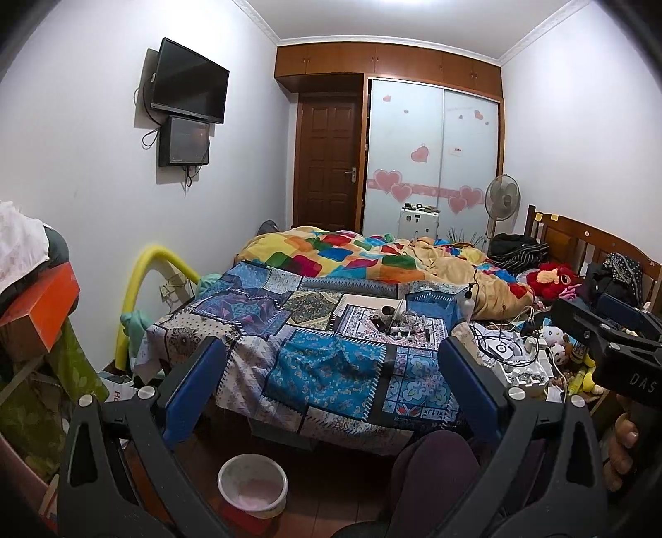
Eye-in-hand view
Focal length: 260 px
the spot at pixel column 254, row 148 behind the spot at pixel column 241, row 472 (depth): 5.4 feet.
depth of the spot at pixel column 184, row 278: 4.7 feet.
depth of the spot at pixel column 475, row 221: 8.0 feet.
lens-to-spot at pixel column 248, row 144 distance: 6.8 feet.
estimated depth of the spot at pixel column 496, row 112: 6.4 feet.
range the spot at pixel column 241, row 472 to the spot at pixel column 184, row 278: 4.1 feet.
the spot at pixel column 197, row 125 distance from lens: 4.0 feet.
